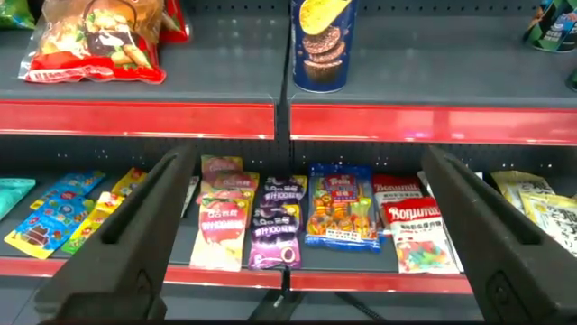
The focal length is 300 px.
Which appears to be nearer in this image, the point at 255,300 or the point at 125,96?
the point at 125,96

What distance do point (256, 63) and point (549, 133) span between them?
1.161 feet

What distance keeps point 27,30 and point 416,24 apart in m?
0.675

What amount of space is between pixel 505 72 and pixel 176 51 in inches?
17.63

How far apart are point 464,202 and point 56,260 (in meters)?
0.841

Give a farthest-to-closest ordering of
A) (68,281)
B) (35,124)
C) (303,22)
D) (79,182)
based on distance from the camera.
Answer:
(79,182) > (35,124) > (303,22) > (68,281)

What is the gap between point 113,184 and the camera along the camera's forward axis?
777mm

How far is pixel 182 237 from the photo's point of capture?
2.207 ft

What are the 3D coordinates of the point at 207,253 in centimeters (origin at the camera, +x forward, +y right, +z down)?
(63.4, -16.8, 18.2)

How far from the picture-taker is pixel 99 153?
0.809 m

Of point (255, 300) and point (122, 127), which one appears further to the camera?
point (255, 300)

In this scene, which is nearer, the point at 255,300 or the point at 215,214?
the point at 215,214

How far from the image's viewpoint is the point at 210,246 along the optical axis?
0.640 meters

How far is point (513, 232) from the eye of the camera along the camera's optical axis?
84 mm

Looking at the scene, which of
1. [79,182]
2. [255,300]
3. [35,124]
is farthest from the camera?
[255,300]

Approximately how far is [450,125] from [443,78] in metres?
0.071

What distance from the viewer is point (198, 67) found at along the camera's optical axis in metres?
0.395

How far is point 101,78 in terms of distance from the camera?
0.372 meters

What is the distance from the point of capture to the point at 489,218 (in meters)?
0.086

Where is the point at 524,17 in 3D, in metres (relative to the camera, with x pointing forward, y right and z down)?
(0.517, 0.418, -0.264)

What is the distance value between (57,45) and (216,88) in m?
0.216

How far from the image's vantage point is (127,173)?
0.785 m

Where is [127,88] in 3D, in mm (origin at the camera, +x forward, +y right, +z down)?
(356, -191, -95)
